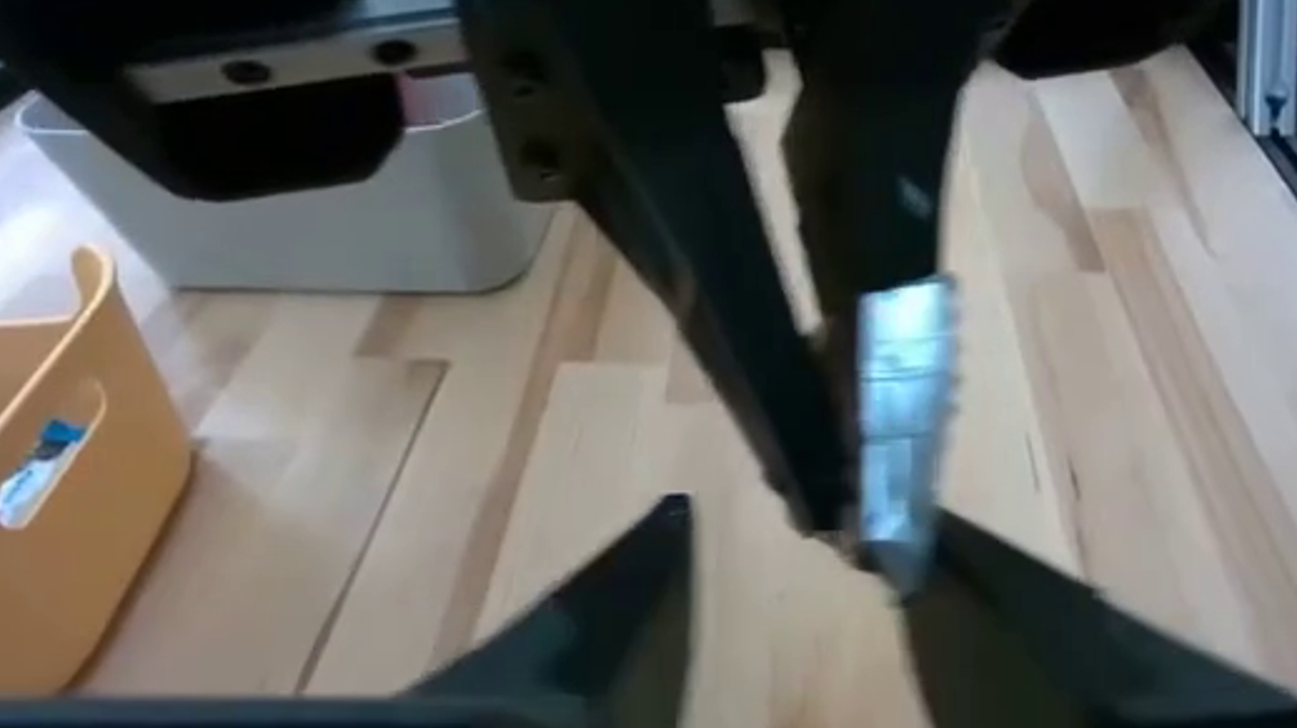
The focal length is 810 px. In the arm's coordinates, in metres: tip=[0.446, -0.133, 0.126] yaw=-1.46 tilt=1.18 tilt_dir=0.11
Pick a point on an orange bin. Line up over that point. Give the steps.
Orange bin: pixel (23, 584)
Going straight down, the gripper lands at: (798, 528)
Error right in the image ≈ -0.193 m
Error up in the image ≈ 0.051 m, after correcting for the viewing angle (in raw pixels, the point is below the landing spot)
Image right, in the arm's axes = (cos(yaw), sin(yaw)) = (cos(-1.46), sin(-1.46)) = (0.111, -0.994)
Image up, in the arm's axes = (-sin(yaw), cos(yaw)) = (0.994, 0.111)
Move = error right * image right + error up * image up = -0.193 * (0.111, -0.994) + 0.051 * (0.994, 0.111) = (0.029, 0.198) m
New position = tip + move = (0.446, -0.133) + (0.029, 0.198) = (0.475, 0.065) m
Length of the move = sqrt(0.029^2 + 0.198^2) = 0.200 m
Already lined up (within 0.02 m)? 0.200 >= 0.02, so no
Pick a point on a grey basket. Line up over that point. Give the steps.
Grey basket: pixel (419, 231)
Going straight down, the gripper lands at: (798, 528)
Error right in the image ≈ -0.131 m
Error up in the image ≈ 0.211 m
Image right, in the arm's axes = (cos(yaw), sin(yaw)) = (cos(-1.46), sin(-1.46)) = (0.111, -0.994)
Image up, in the arm's axes = (-sin(yaw), cos(yaw)) = (0.994, 0.111)
Move = error right * image right + error up * image up = -0.131 * (0.111, -0.994) + 0.211 * (0.994, 0.111) = (0.195, 0.154) m
New position = tip + move = (0.446, -0.133) + (0.195, 0.154) = (0.641, 0.021) m
Length of the move = sqrt(0.195^2 + 0.154^2) = 0.248 m
Already lined up (within 0.02 m)? 0.248 >= 0.02, so no
